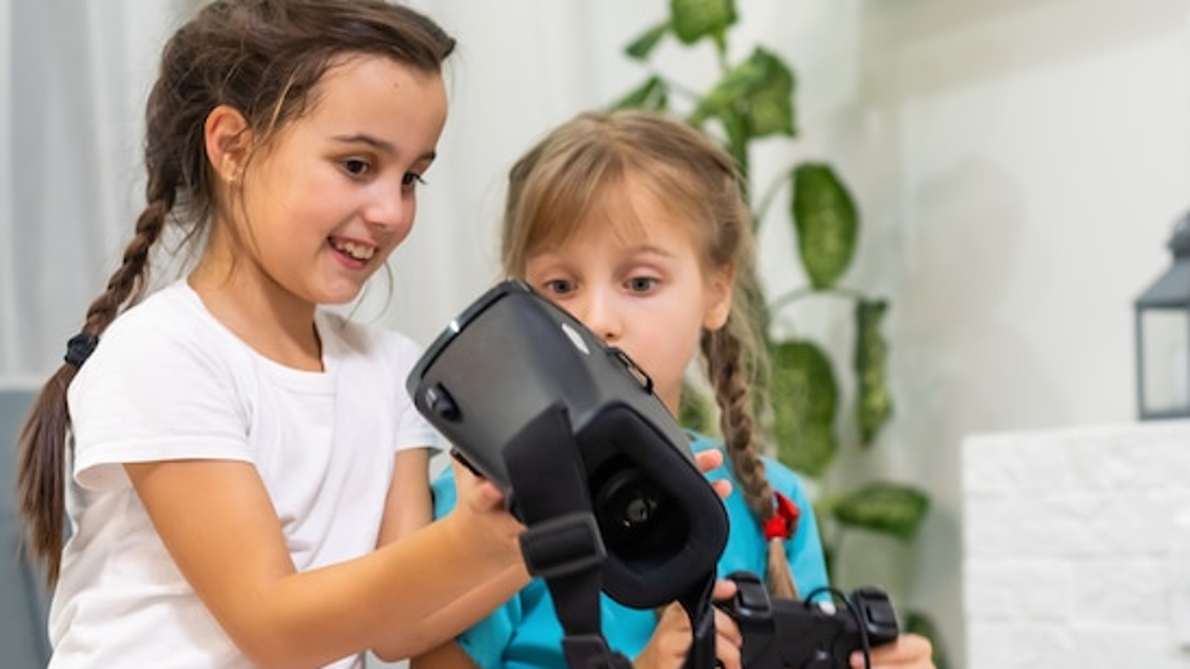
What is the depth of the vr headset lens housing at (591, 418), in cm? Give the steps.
Opposite edges: (469, 304), (677, 601)
Actual size: about 18.0 cm
Size in the image = sqrt((677 - 469)^2 + (601 - 304)^2) = 363 px
Focal length: about 1720 px
Depth = focal length * actual size / size in the image = 1720 * 18.0 / 363 = 85.3 cm
